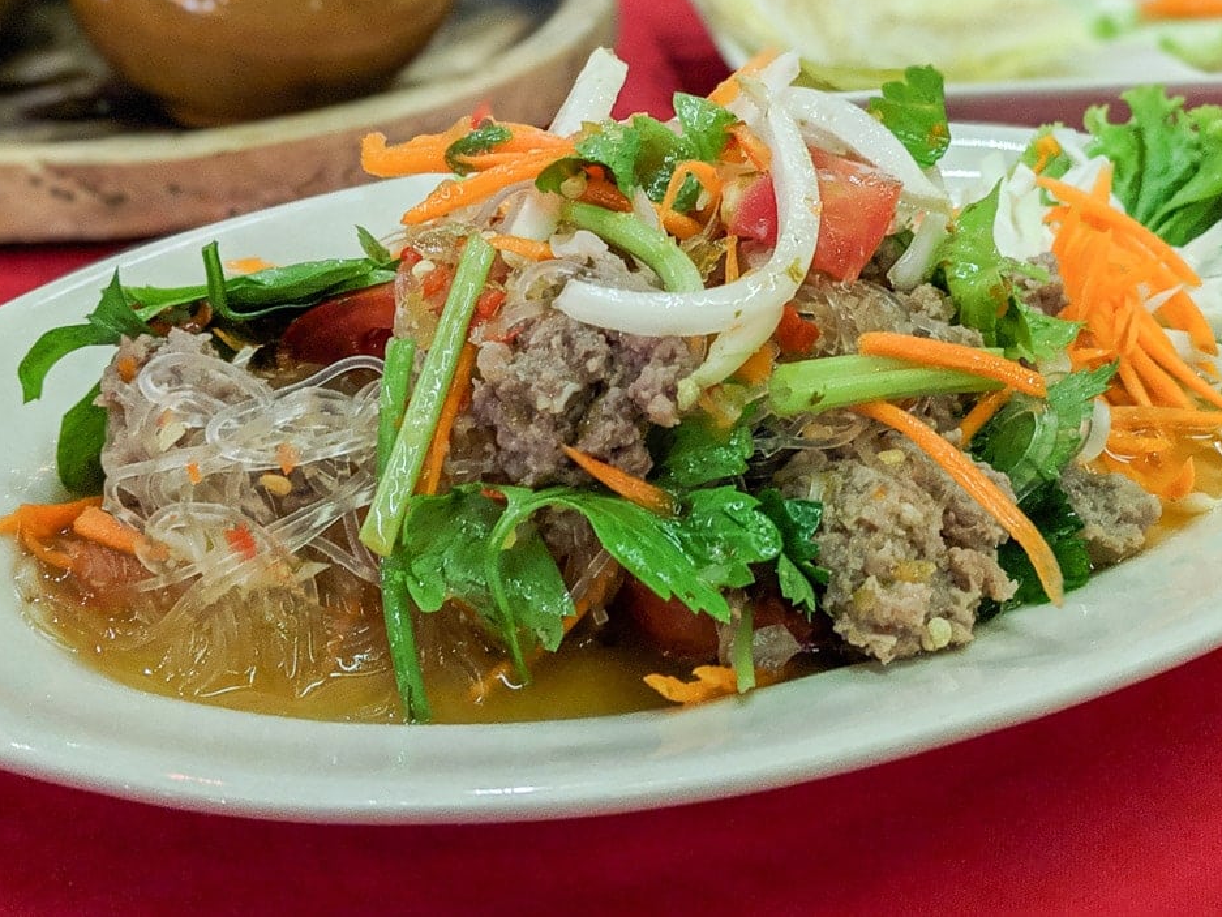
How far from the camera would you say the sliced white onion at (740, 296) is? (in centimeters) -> 32.6
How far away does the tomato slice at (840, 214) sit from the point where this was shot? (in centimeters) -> 34.3
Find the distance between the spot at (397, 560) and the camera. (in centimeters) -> 32.8
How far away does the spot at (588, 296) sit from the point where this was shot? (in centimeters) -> 32.5
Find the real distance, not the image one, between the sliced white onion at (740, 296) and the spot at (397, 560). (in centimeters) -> 6.8
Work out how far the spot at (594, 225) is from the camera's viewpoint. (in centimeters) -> 33.7
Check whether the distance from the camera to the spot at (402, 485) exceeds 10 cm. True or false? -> True
